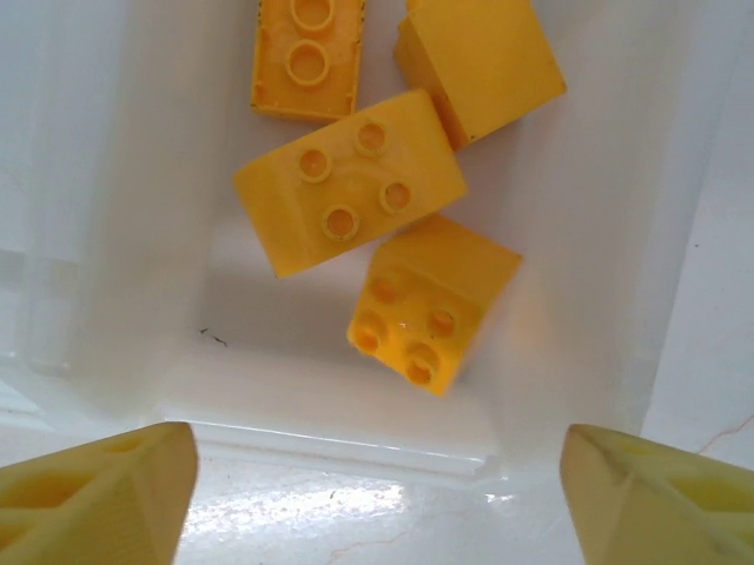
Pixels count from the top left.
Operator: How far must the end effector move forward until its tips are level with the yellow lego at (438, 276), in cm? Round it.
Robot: 4
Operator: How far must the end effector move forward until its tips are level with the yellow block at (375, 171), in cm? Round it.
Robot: 5
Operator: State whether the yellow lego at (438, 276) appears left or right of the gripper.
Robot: right
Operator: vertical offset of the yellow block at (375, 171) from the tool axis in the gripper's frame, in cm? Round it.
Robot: up 4
